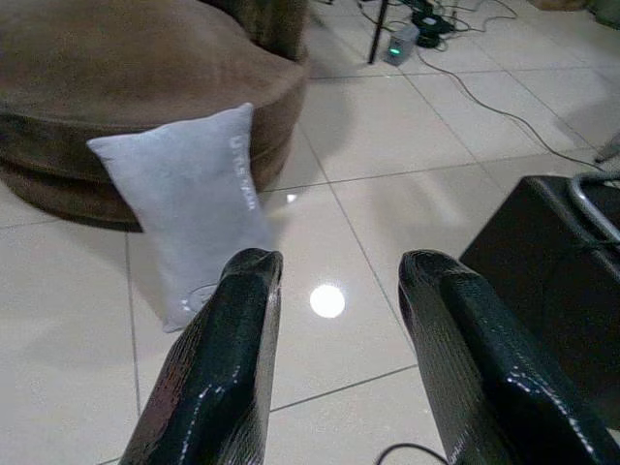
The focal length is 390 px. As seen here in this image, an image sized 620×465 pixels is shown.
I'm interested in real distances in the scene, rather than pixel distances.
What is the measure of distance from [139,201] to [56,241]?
1.266ft

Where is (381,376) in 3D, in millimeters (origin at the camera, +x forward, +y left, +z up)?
(832, -155, -314)

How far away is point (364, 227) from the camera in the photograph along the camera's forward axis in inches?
42.32

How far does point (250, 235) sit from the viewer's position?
0.783 metres

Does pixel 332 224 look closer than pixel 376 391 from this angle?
No

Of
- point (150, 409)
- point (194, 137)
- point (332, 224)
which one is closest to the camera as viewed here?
point (150, 409)

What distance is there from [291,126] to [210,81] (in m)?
0.245

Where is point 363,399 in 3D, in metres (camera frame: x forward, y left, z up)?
(0.798, -0.113, -0.349)

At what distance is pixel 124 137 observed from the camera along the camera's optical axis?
2.136 ft

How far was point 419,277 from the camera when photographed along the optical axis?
0.277 ft

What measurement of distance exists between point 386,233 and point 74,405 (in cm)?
79.5

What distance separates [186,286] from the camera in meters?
0.766

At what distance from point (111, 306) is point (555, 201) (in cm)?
92.5

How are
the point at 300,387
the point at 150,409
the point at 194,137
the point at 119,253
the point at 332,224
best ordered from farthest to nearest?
the point at 332,224
the point at 119,253
the point at 300,387
the point at 194,137
the point at 150,409

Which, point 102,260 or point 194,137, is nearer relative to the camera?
point 194,137

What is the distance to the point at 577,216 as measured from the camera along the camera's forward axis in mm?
718

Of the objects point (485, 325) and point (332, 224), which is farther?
point (332, 224)

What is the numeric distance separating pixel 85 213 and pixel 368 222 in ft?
2.313

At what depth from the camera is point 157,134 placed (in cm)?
65.4

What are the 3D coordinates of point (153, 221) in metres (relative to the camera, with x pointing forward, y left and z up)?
(0.695, 0.275, 0.013)

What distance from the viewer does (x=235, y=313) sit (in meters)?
0.066

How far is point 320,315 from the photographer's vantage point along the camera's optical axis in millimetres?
897

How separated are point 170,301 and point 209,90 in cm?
41.8
